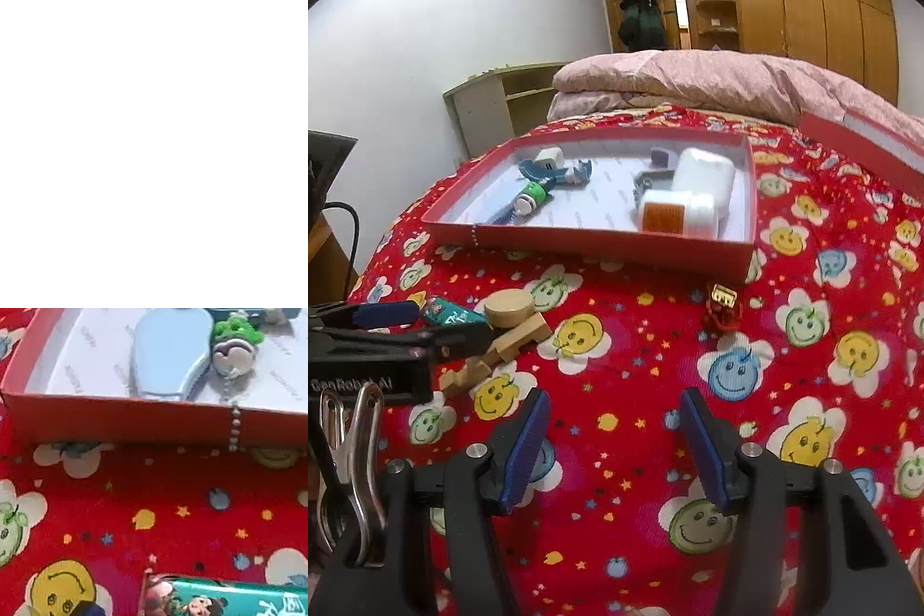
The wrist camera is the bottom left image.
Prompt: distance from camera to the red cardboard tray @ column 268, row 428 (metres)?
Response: 0.128 m

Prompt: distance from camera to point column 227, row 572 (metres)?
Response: 0.121 m

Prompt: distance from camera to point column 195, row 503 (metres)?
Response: 0.137 m

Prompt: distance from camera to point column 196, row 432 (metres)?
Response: 0.138 m

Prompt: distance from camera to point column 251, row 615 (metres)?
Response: 0.101 m

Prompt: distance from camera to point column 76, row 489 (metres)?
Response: 0.146 m

